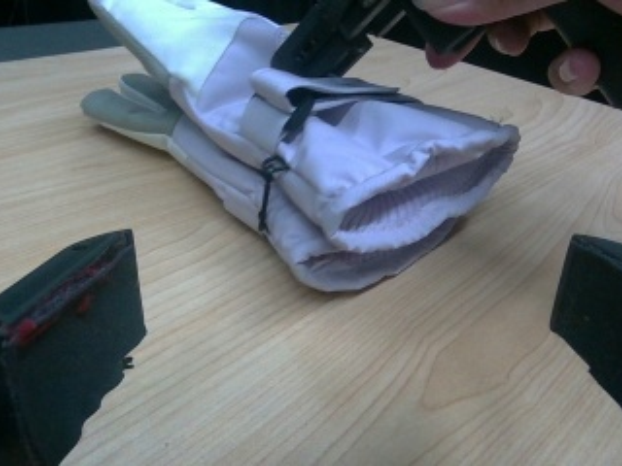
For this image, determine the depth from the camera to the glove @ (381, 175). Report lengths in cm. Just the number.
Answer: 15.6
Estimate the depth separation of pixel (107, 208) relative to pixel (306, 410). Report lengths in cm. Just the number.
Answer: 8.1
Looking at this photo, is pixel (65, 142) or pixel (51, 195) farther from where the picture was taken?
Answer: pixel (65, 142)
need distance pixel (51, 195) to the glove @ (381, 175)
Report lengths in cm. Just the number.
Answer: 18.0
